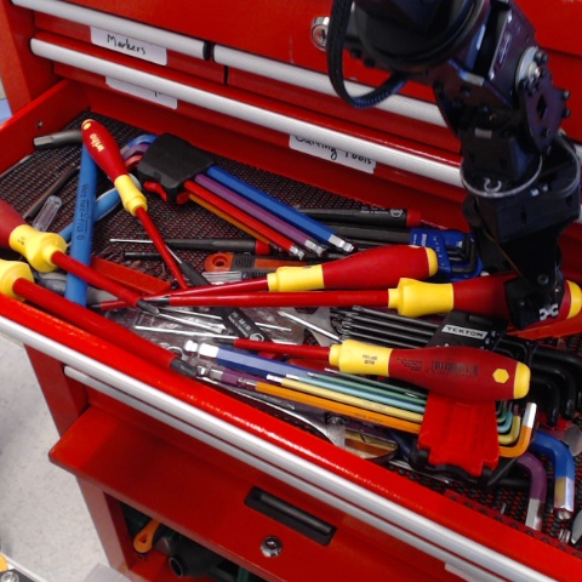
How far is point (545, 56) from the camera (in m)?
0.304
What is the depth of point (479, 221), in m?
0.435
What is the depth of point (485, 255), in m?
0.467
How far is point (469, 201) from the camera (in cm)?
43.2
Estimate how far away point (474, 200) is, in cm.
43.1
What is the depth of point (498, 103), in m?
0.298
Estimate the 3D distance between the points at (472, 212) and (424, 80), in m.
0.152
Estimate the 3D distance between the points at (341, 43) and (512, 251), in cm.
16.3
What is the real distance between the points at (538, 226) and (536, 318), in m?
0.066
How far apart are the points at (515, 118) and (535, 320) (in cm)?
14.2
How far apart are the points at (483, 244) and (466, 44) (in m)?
0.227
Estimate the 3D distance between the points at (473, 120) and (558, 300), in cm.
12.0
